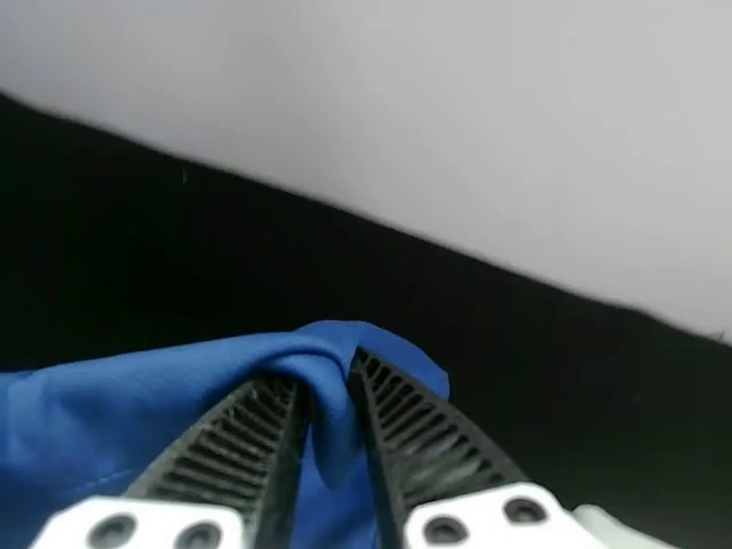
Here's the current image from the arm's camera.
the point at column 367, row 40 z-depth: 28.8 cm.
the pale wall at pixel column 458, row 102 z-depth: 29.6 cm.
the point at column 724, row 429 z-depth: 27.9 cm.
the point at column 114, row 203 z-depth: 30.4 cm.
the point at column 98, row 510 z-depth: 7.6 cm.
